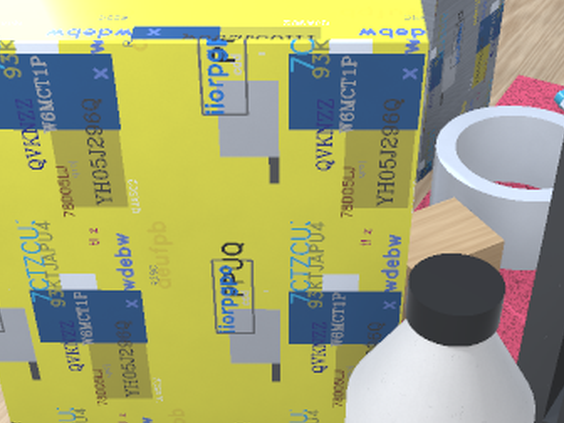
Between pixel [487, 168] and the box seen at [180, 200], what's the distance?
about 13 inches
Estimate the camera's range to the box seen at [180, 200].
about 15 inches
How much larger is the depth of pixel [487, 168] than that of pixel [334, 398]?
about 8 inches
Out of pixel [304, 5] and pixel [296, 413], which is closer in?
pixel [304, 5]
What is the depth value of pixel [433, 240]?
about 22 inches
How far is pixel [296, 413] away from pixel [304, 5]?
about 7 inches
